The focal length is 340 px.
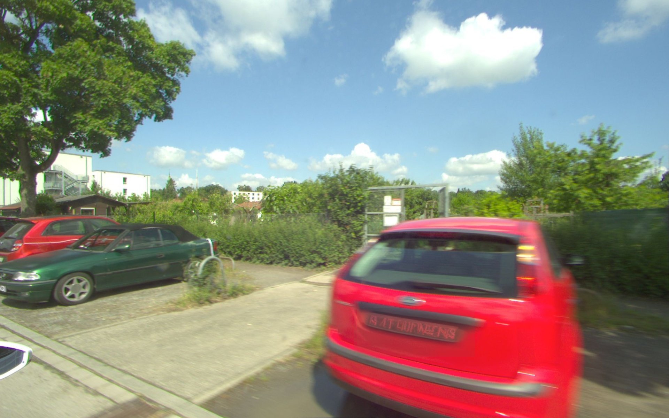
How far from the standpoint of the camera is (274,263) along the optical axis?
10.9m

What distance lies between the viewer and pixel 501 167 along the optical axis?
1012 inches

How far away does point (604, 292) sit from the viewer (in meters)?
6.64

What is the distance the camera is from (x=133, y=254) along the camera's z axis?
688 cm

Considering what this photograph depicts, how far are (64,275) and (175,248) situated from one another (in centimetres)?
212

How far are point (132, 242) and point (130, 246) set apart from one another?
5.21 ft

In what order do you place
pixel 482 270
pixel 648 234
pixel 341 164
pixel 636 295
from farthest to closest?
1. pixel 341 164
2. pixel 648 234
3. pixel 636 295
4. pixel 482 270

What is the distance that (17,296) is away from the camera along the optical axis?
556cm

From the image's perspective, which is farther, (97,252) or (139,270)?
(139,270)

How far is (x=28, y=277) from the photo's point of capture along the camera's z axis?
5.54 m

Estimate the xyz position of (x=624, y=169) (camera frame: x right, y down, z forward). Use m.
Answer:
(9.56, -1.47, 11.29)

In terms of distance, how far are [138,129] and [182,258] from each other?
11.9ft

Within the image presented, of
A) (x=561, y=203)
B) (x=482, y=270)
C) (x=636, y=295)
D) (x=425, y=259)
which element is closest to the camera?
(x=425, y=259)

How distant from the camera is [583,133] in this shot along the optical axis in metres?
11.2

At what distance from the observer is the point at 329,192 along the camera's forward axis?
436 inches

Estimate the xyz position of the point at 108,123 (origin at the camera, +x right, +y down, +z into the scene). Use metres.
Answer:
(-5.37, -2.11, 8.14)

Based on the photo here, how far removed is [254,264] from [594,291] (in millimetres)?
8757

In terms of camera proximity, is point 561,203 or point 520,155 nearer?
point 561,203

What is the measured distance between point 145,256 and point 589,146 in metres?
13.3

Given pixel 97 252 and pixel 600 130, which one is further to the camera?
pixel 600 130

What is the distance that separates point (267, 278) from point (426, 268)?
5.72 meters

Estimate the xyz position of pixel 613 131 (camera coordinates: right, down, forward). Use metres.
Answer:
(9.55, -2.76, 11.73)

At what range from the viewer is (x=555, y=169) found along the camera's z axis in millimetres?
13054
